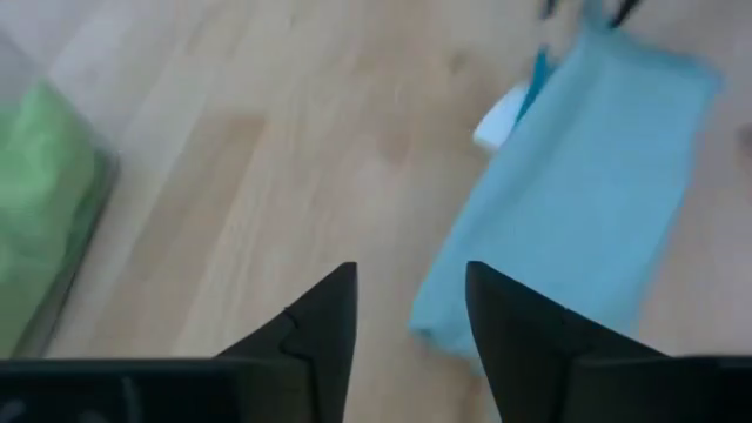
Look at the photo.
Would a 6 centimetres advance of the TCP along its approach vector fall short of the blue towel at [568, 215]? (yes/no) Yes
Which way should I jog the tool to line it up with the blue towel at [568, 215], left or right? right
